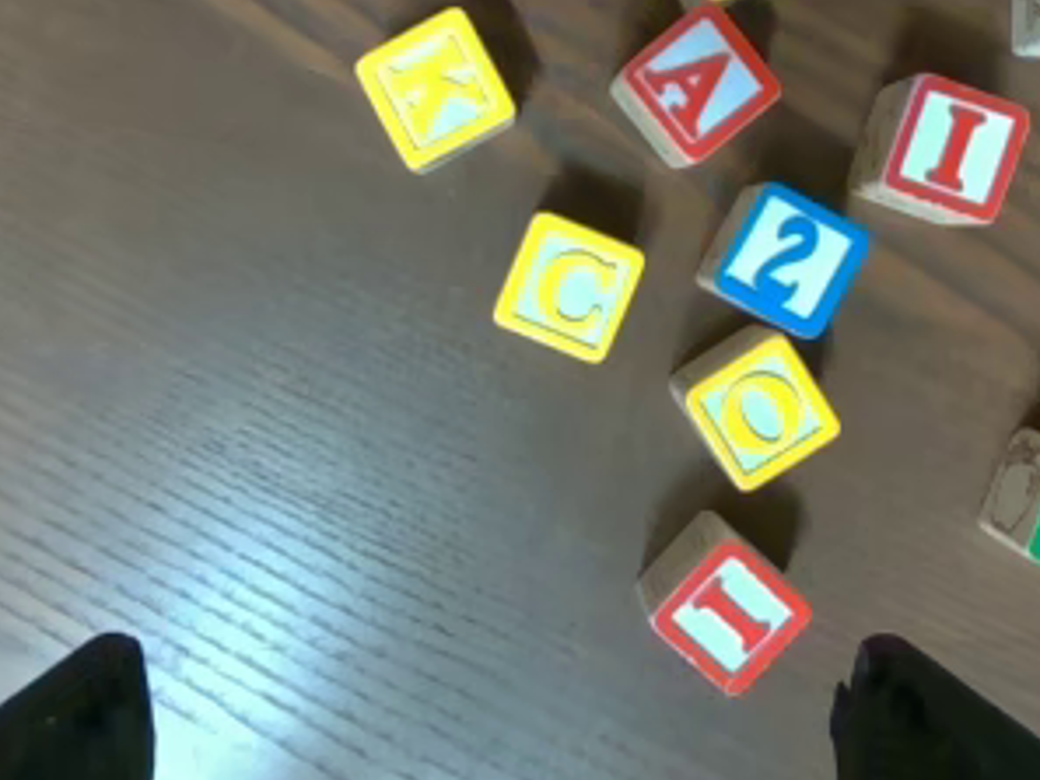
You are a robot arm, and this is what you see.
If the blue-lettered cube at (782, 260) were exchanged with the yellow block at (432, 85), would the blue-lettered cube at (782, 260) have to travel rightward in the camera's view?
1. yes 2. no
2.
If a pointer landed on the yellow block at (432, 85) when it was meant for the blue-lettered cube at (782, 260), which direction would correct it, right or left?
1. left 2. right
2.
